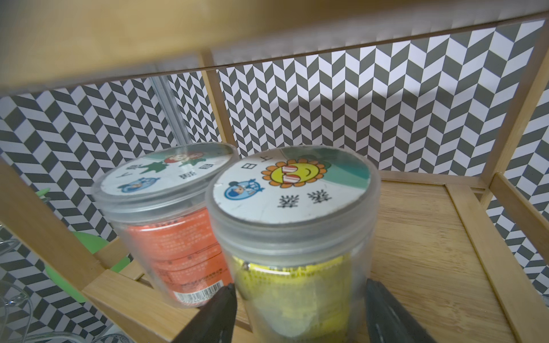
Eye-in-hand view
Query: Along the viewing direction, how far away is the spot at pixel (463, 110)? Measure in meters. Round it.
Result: The camera is 0.31 meters from the spot at pixel (463, 110).
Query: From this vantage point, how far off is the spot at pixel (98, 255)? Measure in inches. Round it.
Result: About 7 inches from the camera.
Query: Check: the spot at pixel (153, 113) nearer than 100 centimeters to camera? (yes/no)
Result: Yes.
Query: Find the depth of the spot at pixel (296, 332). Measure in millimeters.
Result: Depth: 79 millimeters.
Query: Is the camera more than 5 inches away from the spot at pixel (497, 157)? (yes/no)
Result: Yes.
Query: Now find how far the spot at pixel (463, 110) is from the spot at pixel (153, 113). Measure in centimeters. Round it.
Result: 73 centimeters
